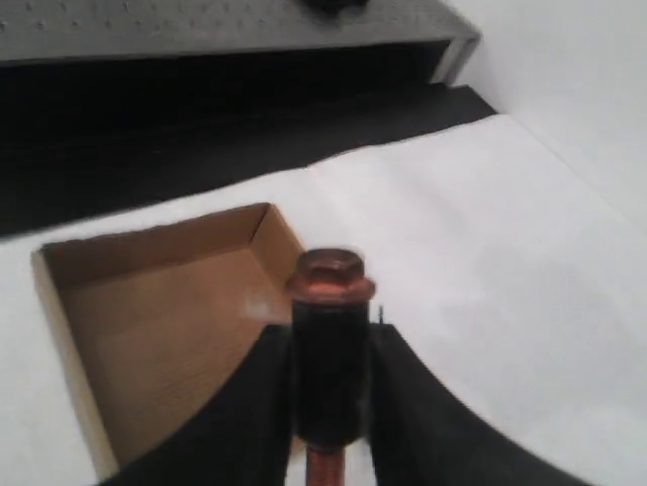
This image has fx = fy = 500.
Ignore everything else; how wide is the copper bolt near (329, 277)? Around 0.015 m.
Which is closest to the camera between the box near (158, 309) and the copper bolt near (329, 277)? The copper bolt.
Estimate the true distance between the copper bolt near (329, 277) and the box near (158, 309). Around 0.200 m.
